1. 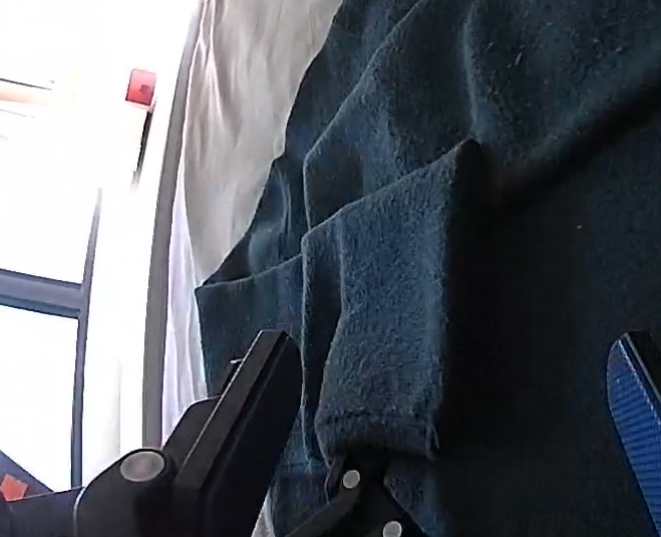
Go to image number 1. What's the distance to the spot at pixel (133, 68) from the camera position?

285.3 cm

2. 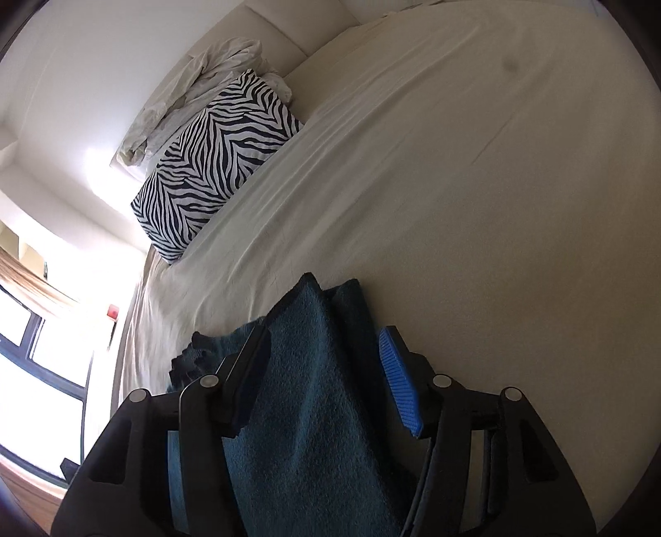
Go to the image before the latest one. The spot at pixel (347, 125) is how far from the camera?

33.4 cm

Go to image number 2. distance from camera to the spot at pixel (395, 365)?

9.2 cm

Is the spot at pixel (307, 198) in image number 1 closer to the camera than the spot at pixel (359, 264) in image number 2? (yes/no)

no

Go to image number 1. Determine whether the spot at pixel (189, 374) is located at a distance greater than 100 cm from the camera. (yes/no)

no

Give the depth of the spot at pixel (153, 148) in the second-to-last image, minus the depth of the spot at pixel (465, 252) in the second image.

223.5 cm

